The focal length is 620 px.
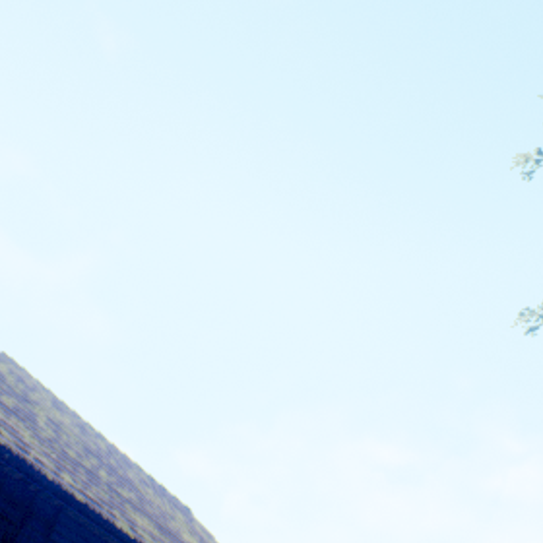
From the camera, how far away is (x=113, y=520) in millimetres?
12507

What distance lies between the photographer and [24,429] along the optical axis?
1235 cm

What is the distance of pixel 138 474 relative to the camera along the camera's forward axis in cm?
1989

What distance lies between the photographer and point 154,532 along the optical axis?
1485 cm

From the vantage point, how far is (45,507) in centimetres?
1133

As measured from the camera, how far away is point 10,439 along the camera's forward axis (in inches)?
434

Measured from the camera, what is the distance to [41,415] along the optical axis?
48.3 feet

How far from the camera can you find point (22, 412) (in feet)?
44.0

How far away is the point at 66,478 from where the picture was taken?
12.1m
